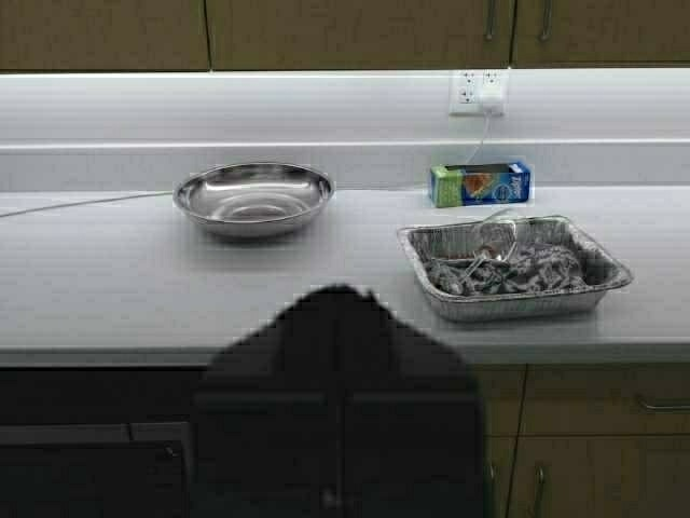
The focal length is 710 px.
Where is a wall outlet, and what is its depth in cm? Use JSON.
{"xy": [478, 91], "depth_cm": 130.9}
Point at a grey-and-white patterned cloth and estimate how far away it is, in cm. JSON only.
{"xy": [540, 267], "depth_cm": 99.0}
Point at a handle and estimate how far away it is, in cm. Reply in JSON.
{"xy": [544, 35], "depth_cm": 95.7}
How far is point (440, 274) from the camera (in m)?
1.013
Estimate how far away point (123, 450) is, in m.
1.035
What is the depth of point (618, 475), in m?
1.005
